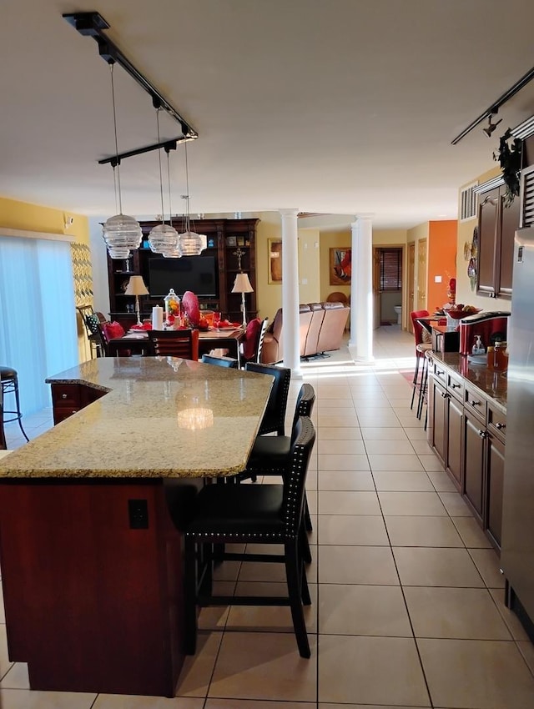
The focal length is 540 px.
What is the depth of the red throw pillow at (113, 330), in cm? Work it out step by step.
Endpoints: (103, 333), (123, 328)
Real size ≈ 25.1 cm
Size in the image = √((123 − 103)² + (333 − 328)²) = 21 px
Depth = focal length × real size / size in the image = 540 × 25.1 / 21 = 645.4 cm
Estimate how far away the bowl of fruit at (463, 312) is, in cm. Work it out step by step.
Endpoints: (444, 313), (479, 310)
Real size ≈ 28.4 cm
Size in the image = √((479 − 444)² + (313 − 310)²) = 35 px
Depth = focal length × real size / size in the image = 540 × 28.4 / 35 = 438.2 cm
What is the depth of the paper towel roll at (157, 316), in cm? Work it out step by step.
Endpoints: (157, 305), (157, 330)
Real size ≈ 28.0 cm
Size in the image = 330 − 305 = 25 px
Depth = focal length × real size / size in the image = 540 × 28.0 / 25 = 604.8 cm
